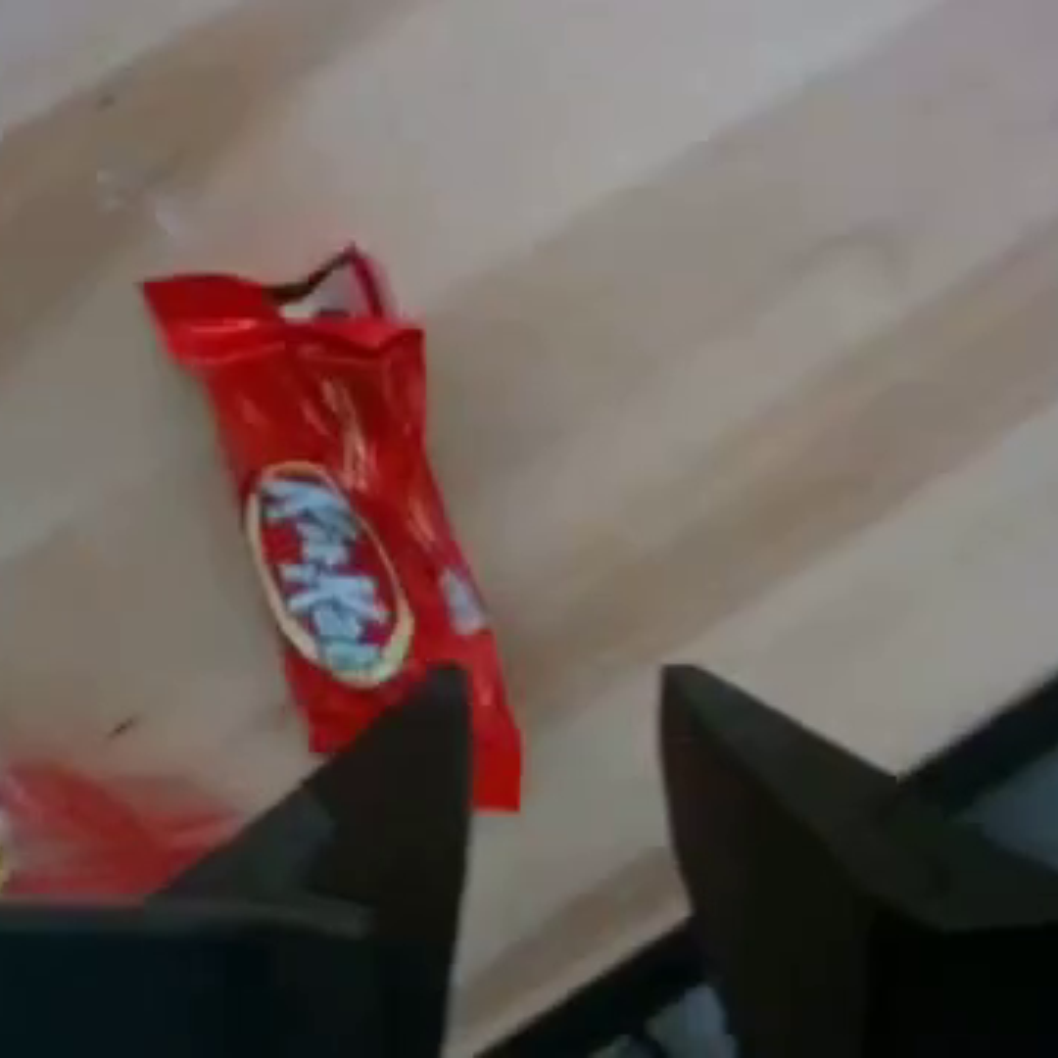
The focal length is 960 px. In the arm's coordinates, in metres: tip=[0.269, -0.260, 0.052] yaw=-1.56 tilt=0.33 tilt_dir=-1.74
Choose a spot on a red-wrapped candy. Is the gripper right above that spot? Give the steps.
Red-wrapped candy: pixel (327, 545)
Going straight down, the gripper lands at: (465, 565)
Gap right in the picture ~ -0.020 m
Gap up in the picture ~ 0.005 m
Picture right, in the arm's axes = (cos(yaw), sin(yaw)) = (cos(-1.56), sin(-1.56)) = (0.011, -1.000)
Picture up, in the arm's axes = (-sin(yaw), cos(yaw)) = (1.000, 0.011)
Move = gap right * picture right + gap up * picture up = -0.020 * (0.011, -1.000) + 0.005 * (1.000, 0.011) = (0.005, 0.020) m
New position = tip + move = (0.269, -0.260) + (0.005, 0.020) = (0.274, -0.240) m
Length of the move = sqrt(0.005**2 + 0.020**2) = 0.021 m
Lined up (within 0.02 m)? 0.021 >= 0.02, so no
